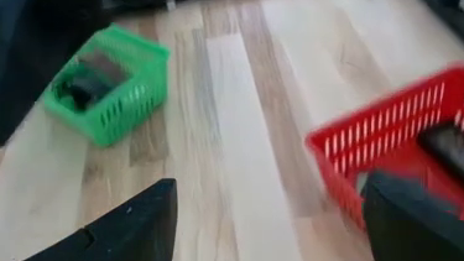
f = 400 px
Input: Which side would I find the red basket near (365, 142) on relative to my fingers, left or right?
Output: The answer is right.
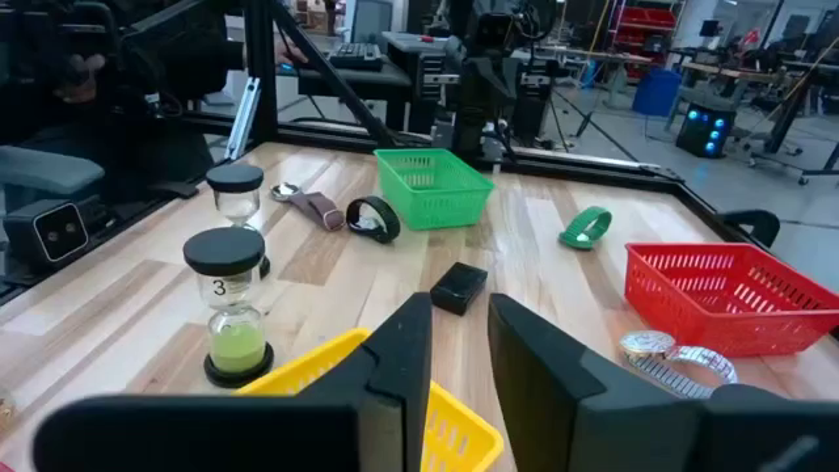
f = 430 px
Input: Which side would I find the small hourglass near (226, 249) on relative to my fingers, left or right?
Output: The answer is left.
